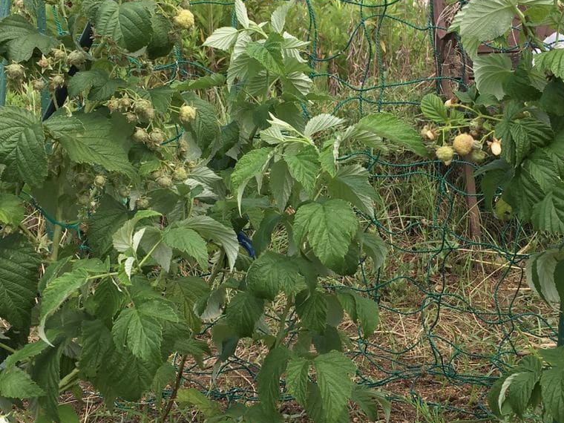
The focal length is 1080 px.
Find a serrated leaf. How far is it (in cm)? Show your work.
Pixel: (334, 381)
Edge pixels: (333, 349), (335, 418)
Apparent size = √((335 − 333)² + (418 − 349)²) = 69 px
True size ≈ 6.9 cm
Depth = focal length × true size / apparent size = 1080 × 6.9 / 69 = 108.0 cm
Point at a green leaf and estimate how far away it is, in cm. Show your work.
Pixel: (92, 140)
Edge pixels: (47, 119), (130, 163)
Apparent size = √((130 − 47)² + (163 − 119)²) = 94 px
True size ≈ 9.0 cm
Depth = focal length × true size / apparent size = 1080 × 9.0 / 94 = 103.4 cm
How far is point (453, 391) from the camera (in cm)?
151.6
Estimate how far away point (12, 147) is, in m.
1.008
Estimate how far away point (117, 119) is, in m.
1.085
